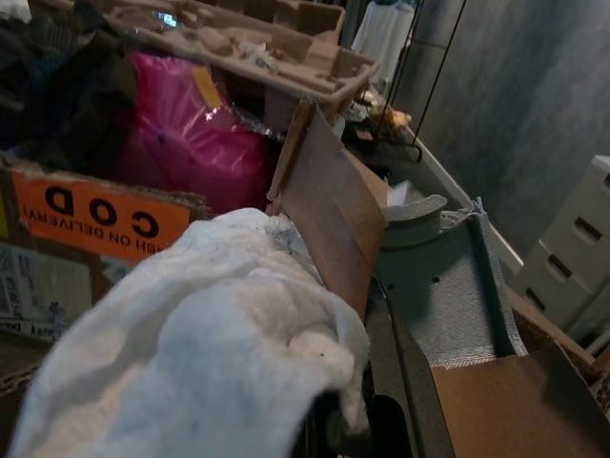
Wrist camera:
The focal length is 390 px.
The camera is separated from pixel [147, 366] by 6.5 centimetres.
The estimated depth of pixel [294, 301] from the camera is 7.0 centimetres.
From the viewpoint of this photo, pixel [350, 94] is 43.2 centimetres away.
The vector from pixel [101, 160] to pixel [294, 301] has a length of 29.0 centimetres.
